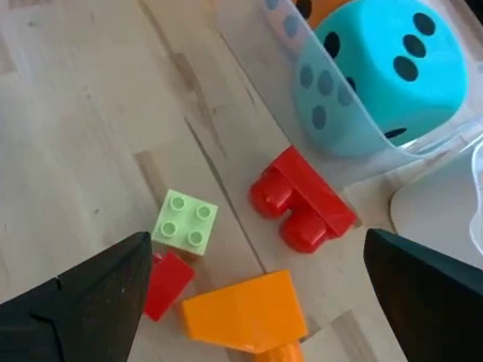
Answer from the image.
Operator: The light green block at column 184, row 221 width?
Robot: ~1.2 inches
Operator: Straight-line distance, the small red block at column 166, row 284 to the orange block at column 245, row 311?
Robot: ~1.7 inches
